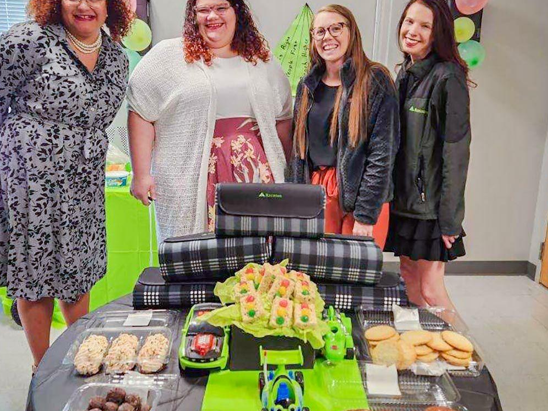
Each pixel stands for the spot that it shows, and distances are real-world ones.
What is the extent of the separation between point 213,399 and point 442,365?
0.48 m

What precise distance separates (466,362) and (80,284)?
1.42 m

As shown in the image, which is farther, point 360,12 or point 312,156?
point 360,12

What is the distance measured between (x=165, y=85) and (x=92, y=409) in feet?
4.17

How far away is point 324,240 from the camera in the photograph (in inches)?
54.4

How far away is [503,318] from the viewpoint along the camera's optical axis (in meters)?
3.04

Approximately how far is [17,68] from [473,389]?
1.66 metres

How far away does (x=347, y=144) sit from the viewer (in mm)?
1929

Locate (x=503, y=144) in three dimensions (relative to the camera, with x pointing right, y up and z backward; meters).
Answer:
(1.52, 0.40, -3.52)

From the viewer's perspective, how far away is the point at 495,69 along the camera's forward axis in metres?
3.39

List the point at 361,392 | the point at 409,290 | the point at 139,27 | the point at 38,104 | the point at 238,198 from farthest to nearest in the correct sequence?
the point at 139,27 > the point at 409,290 > the point at 38,104 > the point at 238,198 > the point at 361,392

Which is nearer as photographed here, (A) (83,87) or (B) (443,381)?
(B) (443,381)

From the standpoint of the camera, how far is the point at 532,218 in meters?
3.68

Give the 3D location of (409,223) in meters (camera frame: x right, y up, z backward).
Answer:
(0.55, -0.07, -2.14)

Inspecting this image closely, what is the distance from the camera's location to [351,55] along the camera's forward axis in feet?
6.36

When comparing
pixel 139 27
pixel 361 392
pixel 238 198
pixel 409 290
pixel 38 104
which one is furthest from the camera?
pixel 139 27

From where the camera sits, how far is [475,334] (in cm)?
283

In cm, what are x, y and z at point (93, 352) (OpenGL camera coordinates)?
(-38, -31, -110)

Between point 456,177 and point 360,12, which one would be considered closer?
point 456,177

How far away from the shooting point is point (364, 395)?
3.34ft

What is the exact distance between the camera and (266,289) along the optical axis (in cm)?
111

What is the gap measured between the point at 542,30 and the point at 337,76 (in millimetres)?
2085

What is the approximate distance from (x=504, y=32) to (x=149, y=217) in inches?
97.7
